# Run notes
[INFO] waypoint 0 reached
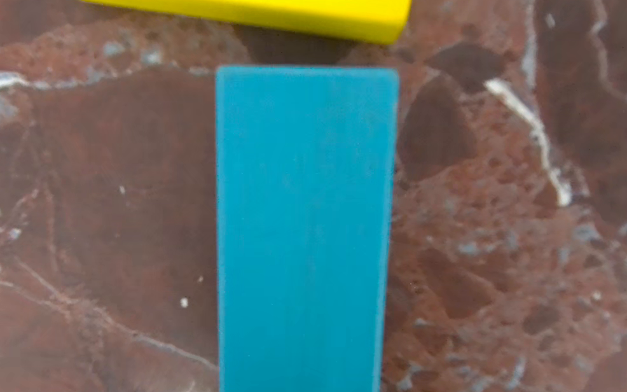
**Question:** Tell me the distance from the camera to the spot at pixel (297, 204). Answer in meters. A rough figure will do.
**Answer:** Roughly 0.07 m

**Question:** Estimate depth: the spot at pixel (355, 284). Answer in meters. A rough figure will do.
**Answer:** Roughly 0.07 m

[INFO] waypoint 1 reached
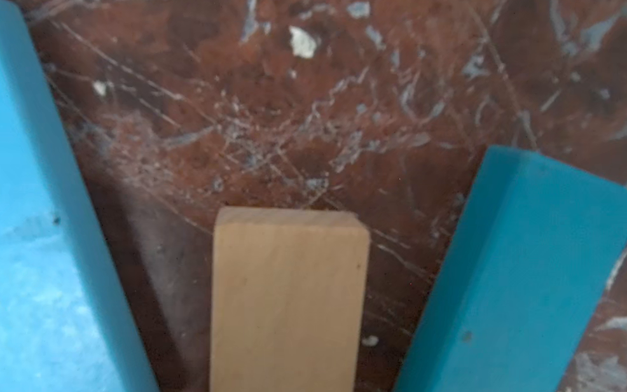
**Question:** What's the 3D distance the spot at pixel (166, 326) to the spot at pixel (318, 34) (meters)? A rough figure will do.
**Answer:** Roughly 0.07 m

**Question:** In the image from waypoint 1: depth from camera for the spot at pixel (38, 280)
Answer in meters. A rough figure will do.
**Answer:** Roughly 0.08 m

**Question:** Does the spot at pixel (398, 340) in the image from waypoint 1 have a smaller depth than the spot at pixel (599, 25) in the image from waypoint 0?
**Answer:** No

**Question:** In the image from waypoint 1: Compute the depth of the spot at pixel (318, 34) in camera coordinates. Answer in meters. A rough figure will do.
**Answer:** Roughly 0.09 m

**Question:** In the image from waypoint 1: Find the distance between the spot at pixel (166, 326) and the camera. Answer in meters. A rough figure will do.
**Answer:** Roughly 0.09 m

